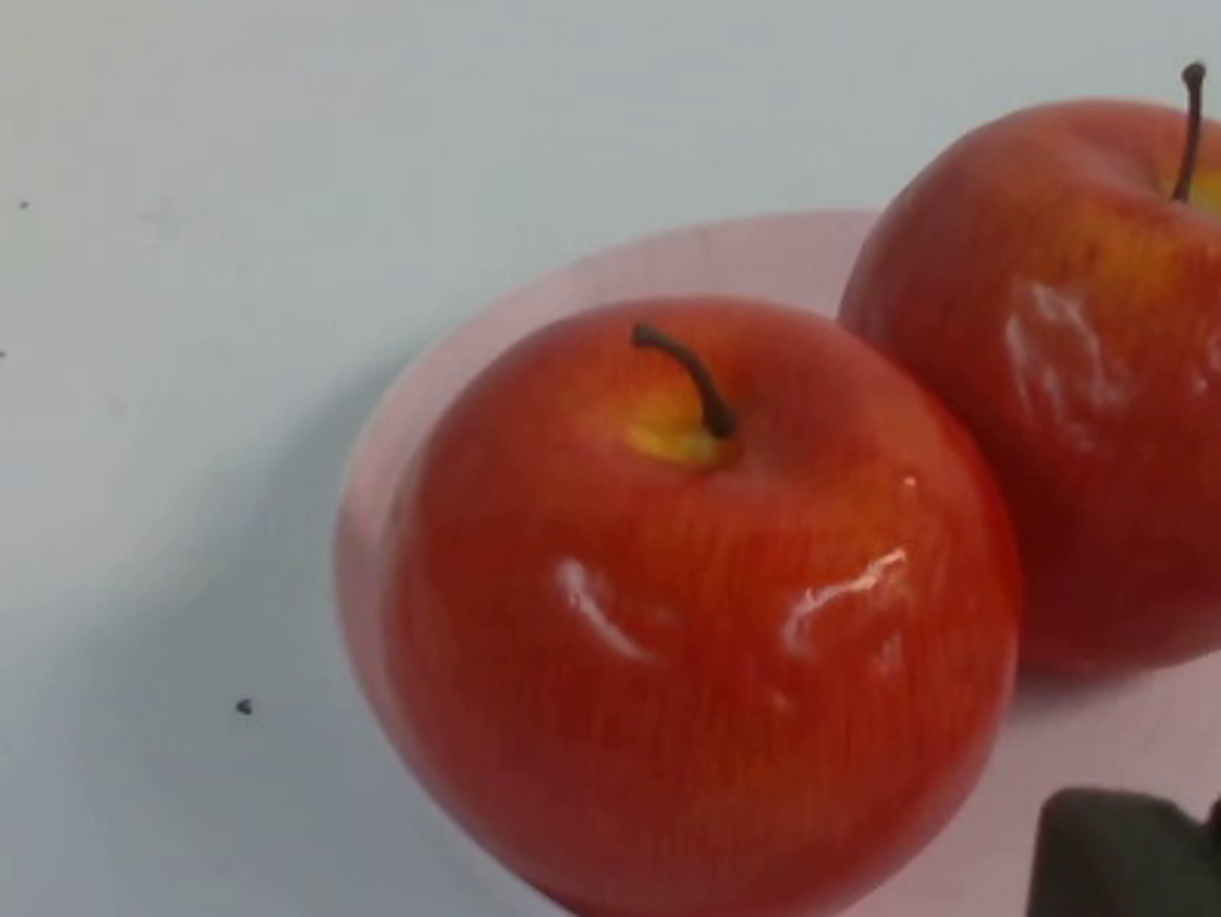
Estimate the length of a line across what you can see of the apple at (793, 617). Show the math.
Real span: about 7.6 cm
Edge pixels: (381, 617), (1016, 617)
Span in pixels = 1016 - 381 = 635 px
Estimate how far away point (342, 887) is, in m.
0.260
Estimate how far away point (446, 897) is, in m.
0.258
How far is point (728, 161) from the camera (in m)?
0.402
